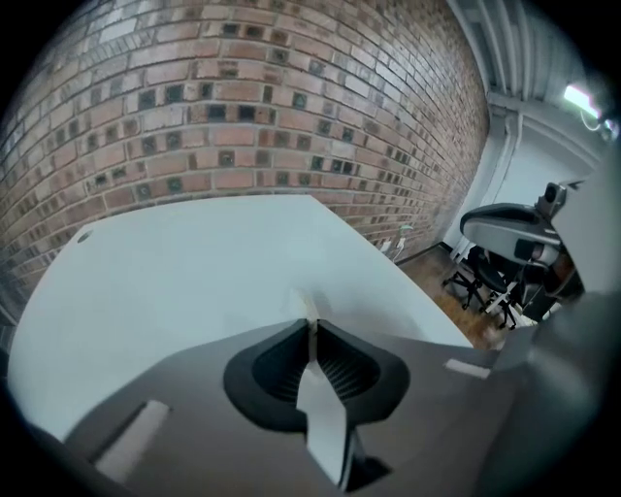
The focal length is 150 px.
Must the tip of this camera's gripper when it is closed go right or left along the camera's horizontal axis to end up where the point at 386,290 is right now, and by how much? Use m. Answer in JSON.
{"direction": "right", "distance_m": 0.106}

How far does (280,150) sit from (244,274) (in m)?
0.38

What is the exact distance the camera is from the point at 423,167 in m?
0.71

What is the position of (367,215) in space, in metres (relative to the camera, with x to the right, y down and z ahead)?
(0.308, -0.175, 0.740)

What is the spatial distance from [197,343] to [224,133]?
0.45 m

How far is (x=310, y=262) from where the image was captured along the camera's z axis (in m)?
0.22

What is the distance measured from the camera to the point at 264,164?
38.8 centimetres

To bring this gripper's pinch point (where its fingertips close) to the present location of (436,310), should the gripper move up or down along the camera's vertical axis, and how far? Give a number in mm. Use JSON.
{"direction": "down", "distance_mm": 42}

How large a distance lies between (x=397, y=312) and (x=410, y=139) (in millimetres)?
839

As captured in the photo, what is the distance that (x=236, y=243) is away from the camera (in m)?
0.23

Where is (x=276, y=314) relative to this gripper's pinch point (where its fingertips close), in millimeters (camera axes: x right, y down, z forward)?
(-44, 17, 38)

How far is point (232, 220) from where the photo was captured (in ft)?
0.94

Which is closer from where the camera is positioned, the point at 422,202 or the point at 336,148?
the point at 336,148

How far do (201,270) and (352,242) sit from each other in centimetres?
26.7

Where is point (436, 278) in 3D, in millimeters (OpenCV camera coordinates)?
(1629, 380, 1518)

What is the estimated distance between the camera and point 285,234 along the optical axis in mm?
275

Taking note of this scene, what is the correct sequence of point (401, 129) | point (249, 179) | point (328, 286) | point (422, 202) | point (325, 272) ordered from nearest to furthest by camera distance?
point (328, 286) → point (325, 272) → point (249, 179) → point (401, 129) → point (422, 202)

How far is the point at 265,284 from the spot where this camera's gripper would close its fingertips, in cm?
9.3

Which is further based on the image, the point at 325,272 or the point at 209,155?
the point at 209,155

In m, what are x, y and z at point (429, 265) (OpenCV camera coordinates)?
(1.667, 0.235, 1.695)

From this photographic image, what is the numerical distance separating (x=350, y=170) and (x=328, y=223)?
337 millimetres

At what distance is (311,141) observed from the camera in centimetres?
40.1

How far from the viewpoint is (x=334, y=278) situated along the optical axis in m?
0.20

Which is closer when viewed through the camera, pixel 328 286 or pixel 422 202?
pixel 328 286

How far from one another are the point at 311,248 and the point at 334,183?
39.3cm

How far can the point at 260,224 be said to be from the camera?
0.29m

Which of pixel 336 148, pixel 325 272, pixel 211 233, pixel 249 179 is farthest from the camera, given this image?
pixel 336 148
